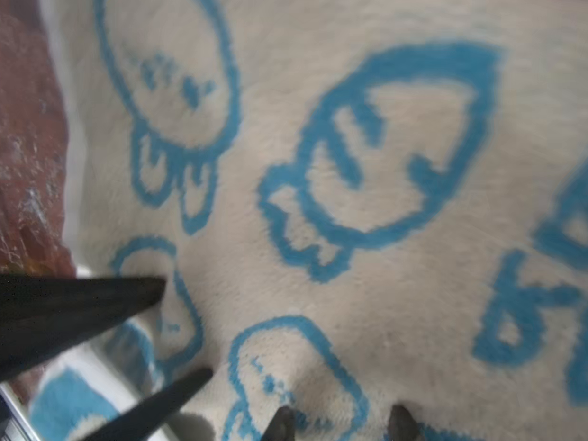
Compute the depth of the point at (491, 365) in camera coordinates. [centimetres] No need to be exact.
7
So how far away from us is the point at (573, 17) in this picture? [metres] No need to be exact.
0.06
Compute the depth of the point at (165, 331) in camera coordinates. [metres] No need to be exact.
0.13
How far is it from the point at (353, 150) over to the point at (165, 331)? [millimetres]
98
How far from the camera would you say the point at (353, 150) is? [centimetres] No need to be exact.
8
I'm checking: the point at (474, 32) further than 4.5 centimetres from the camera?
Yes.
